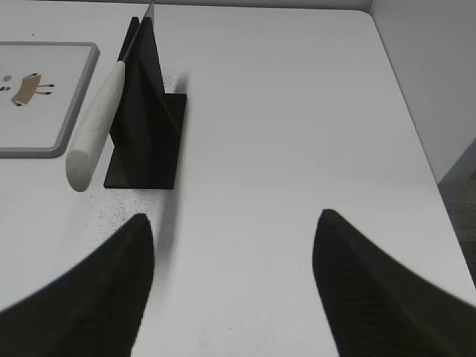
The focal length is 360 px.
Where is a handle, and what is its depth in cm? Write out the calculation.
Location: (93, 134)
Edges: (82, 119), (109, 130)
Span in pixels = sqrt((109 - 82)**2 + (130 - 119)**2) = 29 px
Real span ~ 2.2 cm
Depth = focal length * real span / span in pixels = 360 * 2.2 / 29 = 27.3 cm
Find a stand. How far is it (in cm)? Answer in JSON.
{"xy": [149, 119], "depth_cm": 40.6}
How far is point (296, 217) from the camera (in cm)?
39.0
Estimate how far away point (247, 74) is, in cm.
53.3
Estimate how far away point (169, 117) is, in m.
0.428
